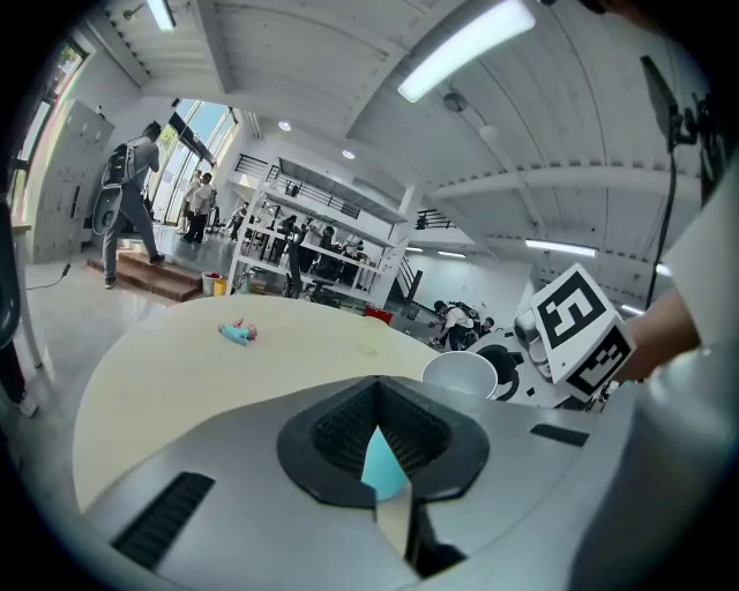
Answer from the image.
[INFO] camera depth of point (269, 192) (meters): 1.55
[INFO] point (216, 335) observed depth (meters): 0.30
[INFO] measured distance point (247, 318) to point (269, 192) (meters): 1.76
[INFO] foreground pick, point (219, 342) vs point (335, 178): point (219, 342)
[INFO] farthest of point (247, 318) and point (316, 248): point (316, 248)
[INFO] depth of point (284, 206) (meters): 2.08
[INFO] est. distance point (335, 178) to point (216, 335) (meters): 2.10
